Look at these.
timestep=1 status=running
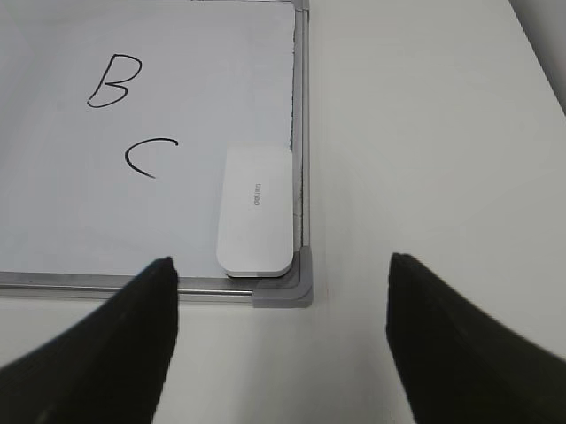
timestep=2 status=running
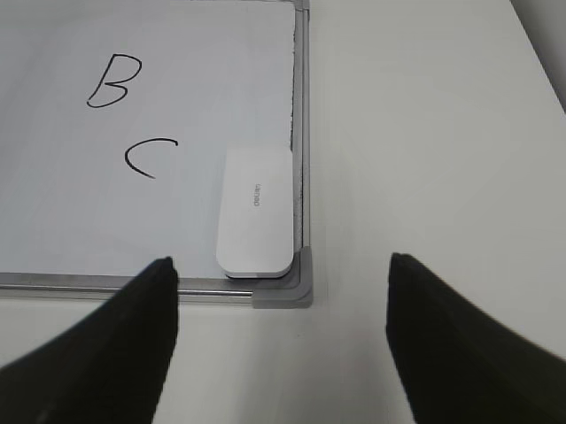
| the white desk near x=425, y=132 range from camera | 45.9cm |
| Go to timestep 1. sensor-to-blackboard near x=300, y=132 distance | 45.3cm |
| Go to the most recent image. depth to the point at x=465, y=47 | 54.1cm |
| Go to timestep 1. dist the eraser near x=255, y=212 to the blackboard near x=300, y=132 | 12.6cm |
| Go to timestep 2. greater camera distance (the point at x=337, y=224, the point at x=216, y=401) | the point at x=337, y=224 |
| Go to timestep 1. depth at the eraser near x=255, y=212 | 37.0cm |
